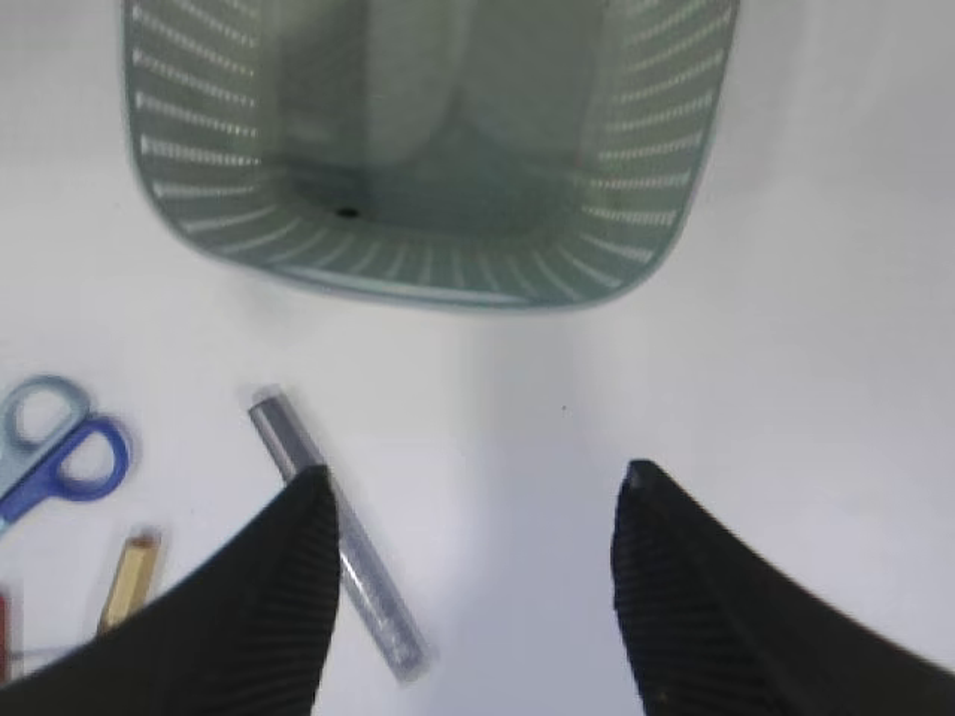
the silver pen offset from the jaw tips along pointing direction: 0.13 metres
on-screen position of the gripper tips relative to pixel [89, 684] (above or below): above
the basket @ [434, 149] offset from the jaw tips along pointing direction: 0.18 metres
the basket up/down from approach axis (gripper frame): up: 0.02 metres
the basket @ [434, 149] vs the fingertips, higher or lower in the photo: higher
